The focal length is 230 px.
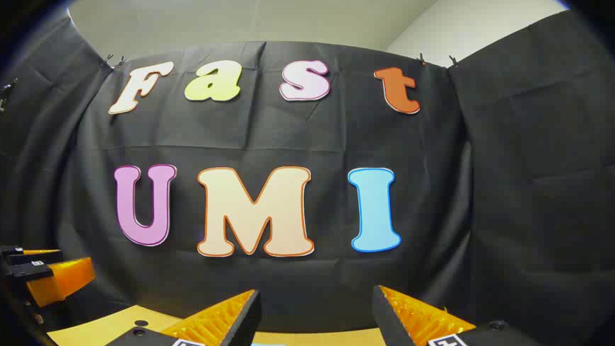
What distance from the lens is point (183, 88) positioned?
29.51 inches

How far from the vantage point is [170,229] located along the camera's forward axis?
60.5 cm

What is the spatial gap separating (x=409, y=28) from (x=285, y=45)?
1258 millimetres

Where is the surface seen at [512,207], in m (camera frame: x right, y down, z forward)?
(0.733, 0.121, 0.551)

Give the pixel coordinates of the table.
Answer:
(98, 333)

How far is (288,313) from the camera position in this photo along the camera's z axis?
0.58 meters

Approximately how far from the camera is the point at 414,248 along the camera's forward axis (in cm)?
66.7

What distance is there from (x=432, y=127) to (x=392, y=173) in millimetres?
343

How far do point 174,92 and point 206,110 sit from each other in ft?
0.62

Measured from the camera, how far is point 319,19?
1.25 meters

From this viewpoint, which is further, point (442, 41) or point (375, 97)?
point (442, 41)

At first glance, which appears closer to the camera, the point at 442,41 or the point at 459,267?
the point at 459,267

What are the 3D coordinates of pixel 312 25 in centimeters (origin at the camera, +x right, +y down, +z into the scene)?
(1.5, -121.3, 130.3)

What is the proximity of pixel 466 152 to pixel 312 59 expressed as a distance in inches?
32.49

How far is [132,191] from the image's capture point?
1.923ft

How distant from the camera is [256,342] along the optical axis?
48.7cm

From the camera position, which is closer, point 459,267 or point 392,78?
point 459,267

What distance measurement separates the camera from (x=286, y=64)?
34.60 inches
